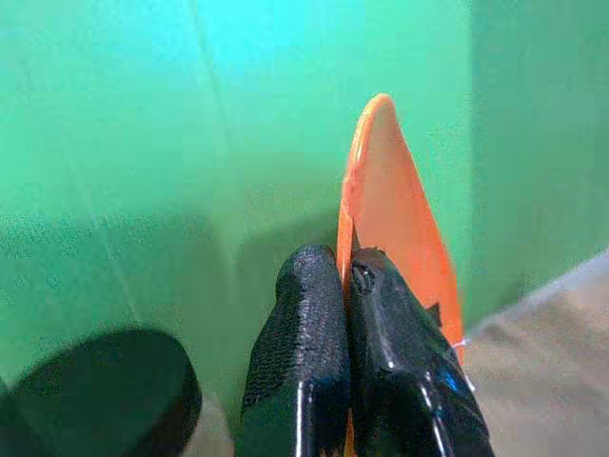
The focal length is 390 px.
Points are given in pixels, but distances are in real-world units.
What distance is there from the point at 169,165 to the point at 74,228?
0.066 meters

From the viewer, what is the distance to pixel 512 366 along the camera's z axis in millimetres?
362

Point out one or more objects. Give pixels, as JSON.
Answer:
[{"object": "black lid", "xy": [96, 390]}]

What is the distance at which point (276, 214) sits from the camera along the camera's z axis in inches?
10.87

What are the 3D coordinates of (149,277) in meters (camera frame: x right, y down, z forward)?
(-0.103, 0.032, 0.255)

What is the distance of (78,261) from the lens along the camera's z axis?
9.24 inches

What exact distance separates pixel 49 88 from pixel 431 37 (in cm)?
24.7

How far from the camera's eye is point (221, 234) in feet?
0.871

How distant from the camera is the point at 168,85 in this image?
222 millimetres

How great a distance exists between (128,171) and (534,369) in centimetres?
37.6

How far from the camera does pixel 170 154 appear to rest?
0.773ft

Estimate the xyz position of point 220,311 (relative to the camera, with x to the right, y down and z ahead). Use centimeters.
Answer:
(-6.3, 6.1, 28.4)

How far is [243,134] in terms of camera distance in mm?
248

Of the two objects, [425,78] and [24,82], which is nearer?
[24,82]

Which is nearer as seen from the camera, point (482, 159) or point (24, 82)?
point (24, 82)

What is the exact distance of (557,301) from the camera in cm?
43.0

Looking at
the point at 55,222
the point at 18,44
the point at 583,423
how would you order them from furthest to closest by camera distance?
1. the point at 583,423
2. the point at 55,222
3. the point at 18,44

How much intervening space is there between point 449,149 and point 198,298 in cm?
23.2
